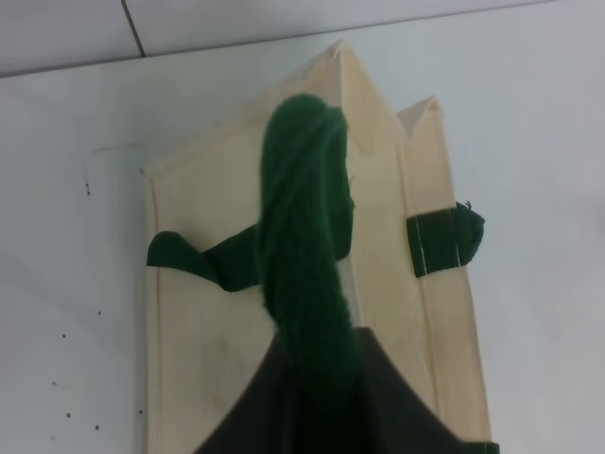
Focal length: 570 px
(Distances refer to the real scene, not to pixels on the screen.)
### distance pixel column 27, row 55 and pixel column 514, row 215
450 mm or so.

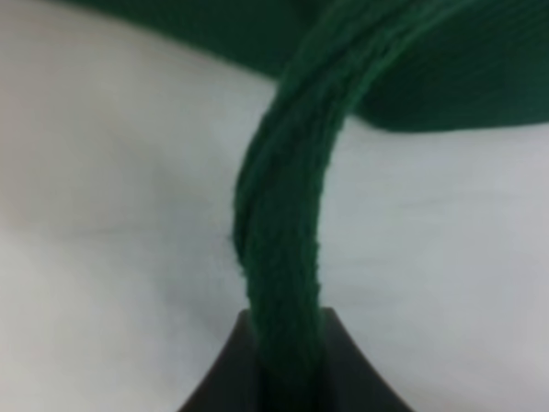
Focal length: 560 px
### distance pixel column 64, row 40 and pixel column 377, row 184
93 mm or so.

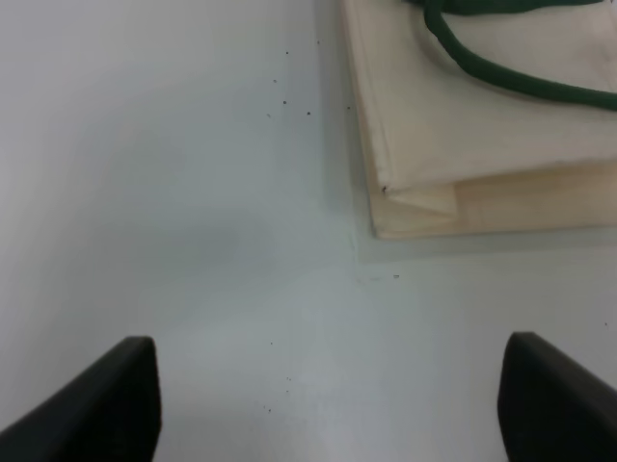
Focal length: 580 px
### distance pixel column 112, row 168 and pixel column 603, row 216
374 mm or so.

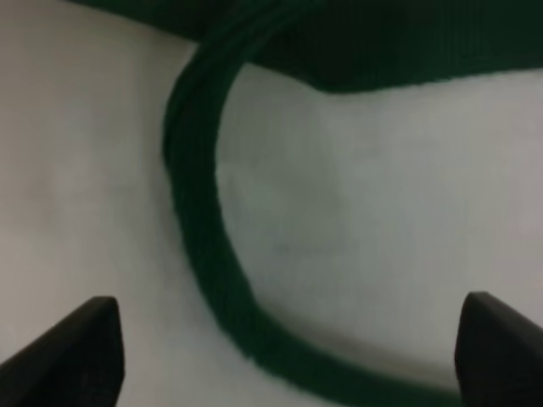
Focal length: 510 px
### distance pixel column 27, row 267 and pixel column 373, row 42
152 mm or so.

